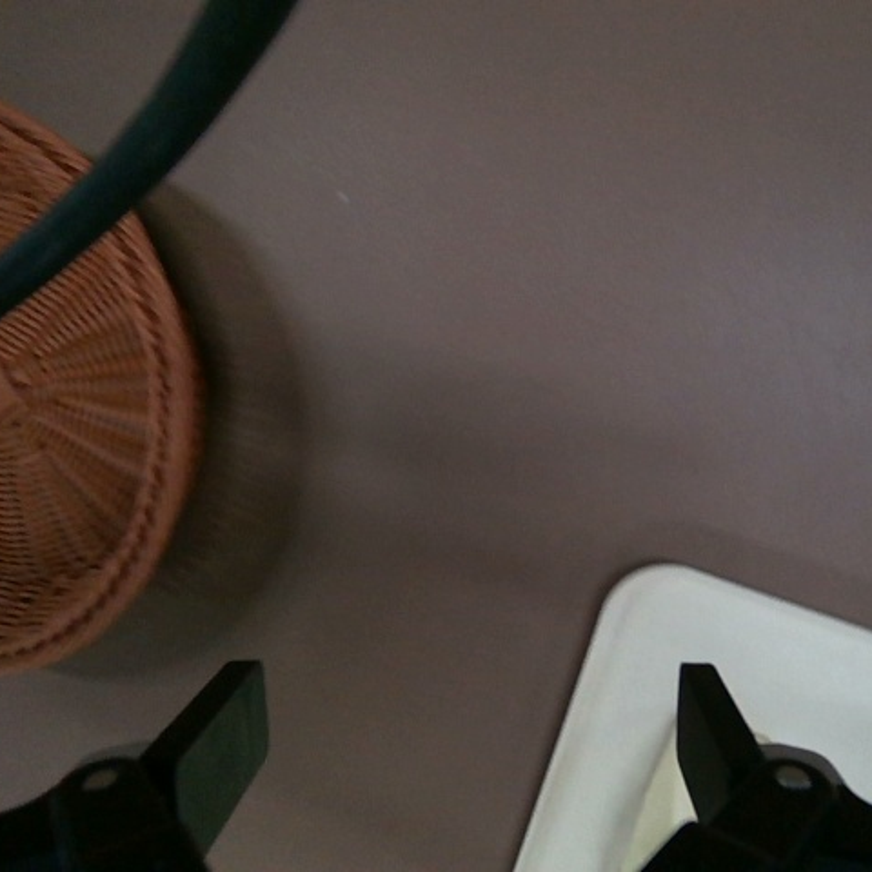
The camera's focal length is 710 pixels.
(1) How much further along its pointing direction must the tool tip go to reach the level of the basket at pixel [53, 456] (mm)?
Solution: 228
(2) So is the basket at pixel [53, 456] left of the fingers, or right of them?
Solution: left
